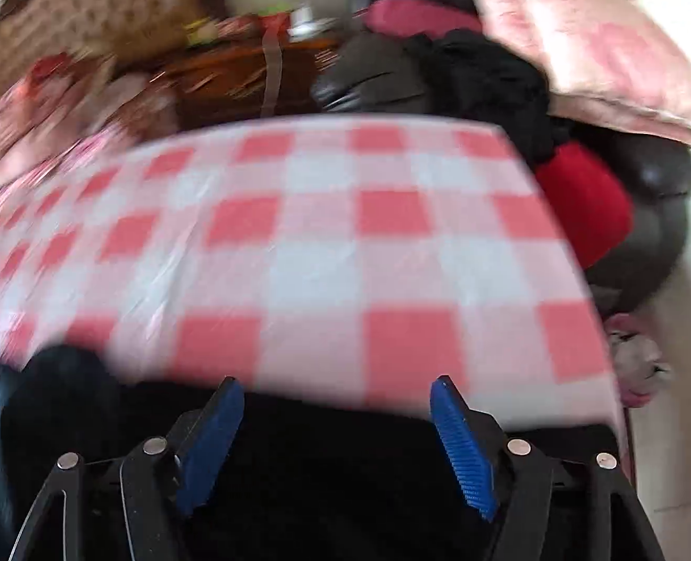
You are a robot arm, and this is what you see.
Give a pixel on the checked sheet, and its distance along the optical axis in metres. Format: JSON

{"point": [335, 267], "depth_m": 0.212}

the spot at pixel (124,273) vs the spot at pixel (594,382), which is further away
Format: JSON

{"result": "spot at pixel (124,273)"}

